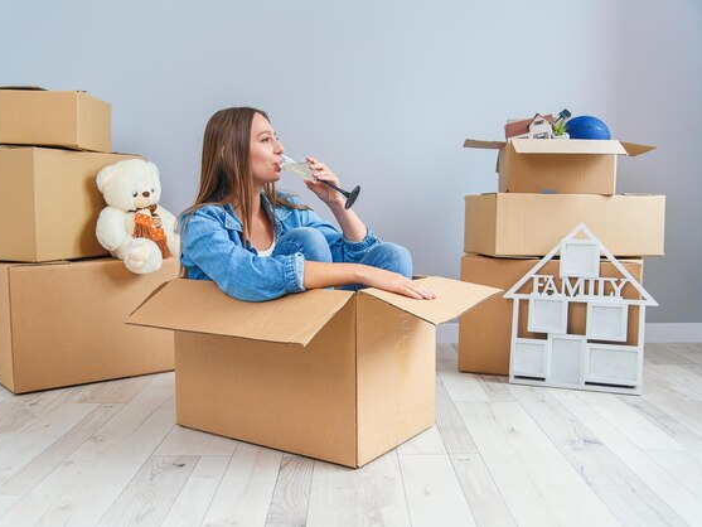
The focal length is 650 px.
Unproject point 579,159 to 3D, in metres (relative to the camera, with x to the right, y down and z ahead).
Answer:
(0.62, -0.28, 1.79)

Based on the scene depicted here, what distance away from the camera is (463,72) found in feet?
7.14

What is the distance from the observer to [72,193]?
1.74 meters

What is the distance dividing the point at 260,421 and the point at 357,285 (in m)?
0.34

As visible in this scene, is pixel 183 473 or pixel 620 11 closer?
pixel 183 473

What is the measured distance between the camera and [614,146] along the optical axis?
1682 mm

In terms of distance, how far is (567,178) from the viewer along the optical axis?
180 centimetres

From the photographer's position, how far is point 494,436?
1.36 meters

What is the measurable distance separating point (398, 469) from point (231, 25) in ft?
5.20

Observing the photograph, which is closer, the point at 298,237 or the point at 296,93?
the point at 298,237

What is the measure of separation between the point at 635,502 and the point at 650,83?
1.63m

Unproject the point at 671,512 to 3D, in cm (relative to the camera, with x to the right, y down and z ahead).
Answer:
(50, 39, 102)

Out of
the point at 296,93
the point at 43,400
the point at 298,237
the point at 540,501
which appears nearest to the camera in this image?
the point at 540,501

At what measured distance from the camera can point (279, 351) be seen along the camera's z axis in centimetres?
124

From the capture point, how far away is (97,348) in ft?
5.82

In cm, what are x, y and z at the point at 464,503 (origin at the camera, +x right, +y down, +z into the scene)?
(18, 39, 105)

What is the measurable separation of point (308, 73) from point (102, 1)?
72 centimetres

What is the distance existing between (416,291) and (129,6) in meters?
1.57

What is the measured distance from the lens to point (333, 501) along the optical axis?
3.46 feet

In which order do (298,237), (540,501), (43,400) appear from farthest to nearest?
(43,400) > (298,237) > (540,501)

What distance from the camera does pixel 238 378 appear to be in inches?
51.7

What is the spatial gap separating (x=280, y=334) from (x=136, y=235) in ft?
3.01

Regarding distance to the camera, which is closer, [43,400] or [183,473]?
[183,473]
